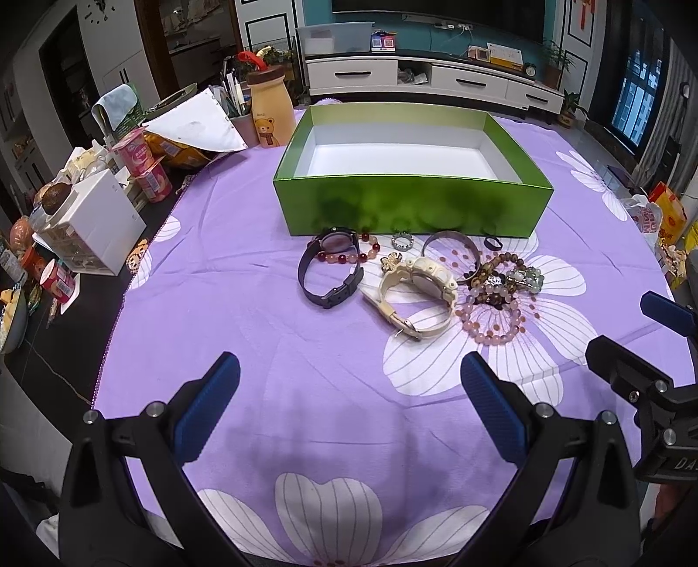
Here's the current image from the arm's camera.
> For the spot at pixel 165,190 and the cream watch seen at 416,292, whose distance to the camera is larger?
The spot at pixel 165,190.
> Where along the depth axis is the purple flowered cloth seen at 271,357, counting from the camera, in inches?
8.0 inches.
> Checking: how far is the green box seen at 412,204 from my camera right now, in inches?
9.3 inches.
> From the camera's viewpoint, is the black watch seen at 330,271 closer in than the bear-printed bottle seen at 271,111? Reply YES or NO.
YES.
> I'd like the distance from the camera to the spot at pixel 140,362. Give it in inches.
7.8 inches.
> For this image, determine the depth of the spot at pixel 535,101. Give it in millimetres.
1372 millimetres.
